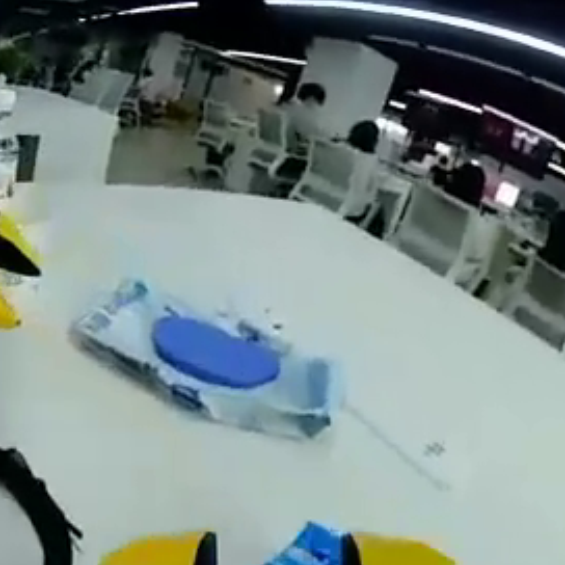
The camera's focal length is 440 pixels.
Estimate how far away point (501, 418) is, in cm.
45.2
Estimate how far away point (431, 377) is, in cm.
48.5
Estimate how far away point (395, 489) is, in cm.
30.7
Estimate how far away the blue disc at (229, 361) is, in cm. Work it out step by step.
Real size ≈ 10.6 cm
Edges: (154, 331), (273, 379)
Size in the image = sqrt((273 - 154)^2 + (379 - 331)^2) = 128 px
Depth = focal length * real size / size in the image = 440 * 10.6 / 128 = 36.4 cm
